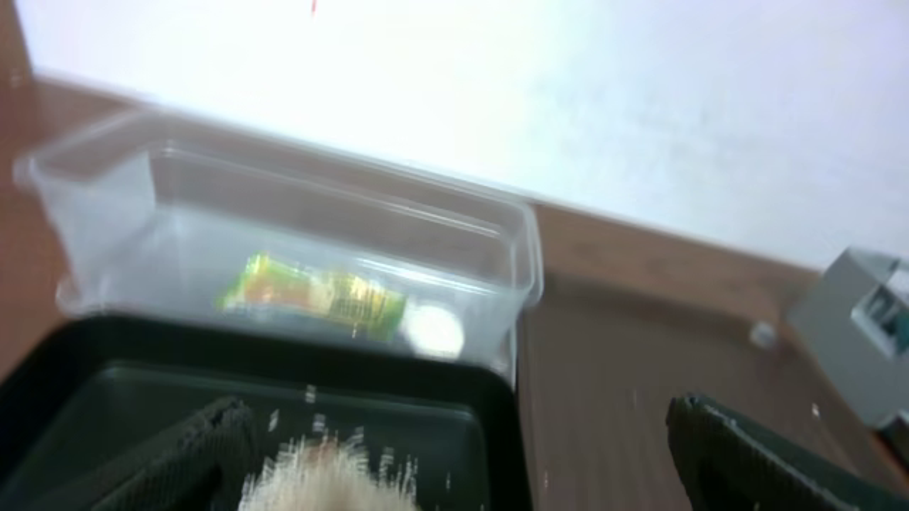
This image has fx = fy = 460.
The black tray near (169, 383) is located 26.6 cm from the end effector's fingertips.
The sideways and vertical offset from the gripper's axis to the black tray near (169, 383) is 18.0 cm left and 12.5 cm down.
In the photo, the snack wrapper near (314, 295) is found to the left of the gripper.
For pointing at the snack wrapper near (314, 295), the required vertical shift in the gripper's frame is down.
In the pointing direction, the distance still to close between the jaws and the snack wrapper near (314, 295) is 22.4 cm.
